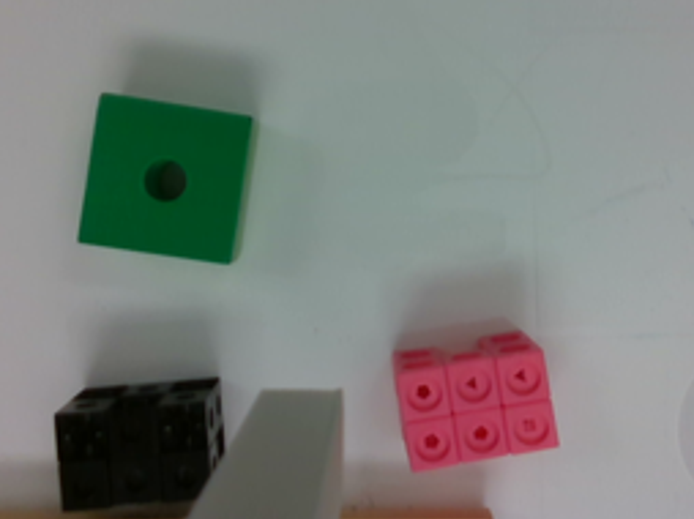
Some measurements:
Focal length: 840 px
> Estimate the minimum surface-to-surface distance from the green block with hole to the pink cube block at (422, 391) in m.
0.08
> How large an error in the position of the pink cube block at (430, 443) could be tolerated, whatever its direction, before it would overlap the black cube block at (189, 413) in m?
0.07
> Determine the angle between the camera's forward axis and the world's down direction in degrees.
5
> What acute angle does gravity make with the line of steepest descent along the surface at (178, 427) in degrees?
87
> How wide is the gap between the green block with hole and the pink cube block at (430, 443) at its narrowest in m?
0.09
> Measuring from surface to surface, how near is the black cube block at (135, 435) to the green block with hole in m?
0.05
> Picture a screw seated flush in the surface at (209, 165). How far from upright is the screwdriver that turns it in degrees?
1
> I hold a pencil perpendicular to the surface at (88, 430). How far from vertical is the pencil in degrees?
10
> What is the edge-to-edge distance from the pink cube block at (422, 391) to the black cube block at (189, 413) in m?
0.07
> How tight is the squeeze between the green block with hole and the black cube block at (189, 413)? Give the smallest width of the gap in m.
0.05
